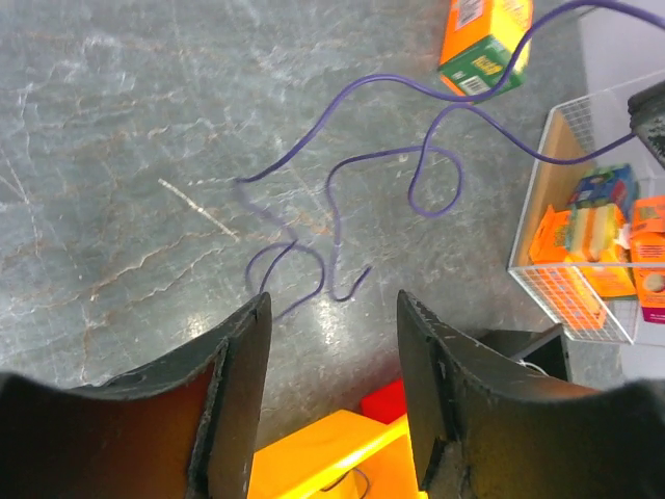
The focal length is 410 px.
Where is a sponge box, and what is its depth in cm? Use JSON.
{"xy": [485, 30], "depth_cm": 42.6}
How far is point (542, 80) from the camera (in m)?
0.633
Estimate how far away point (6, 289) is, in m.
0.221
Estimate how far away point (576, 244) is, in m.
0.501
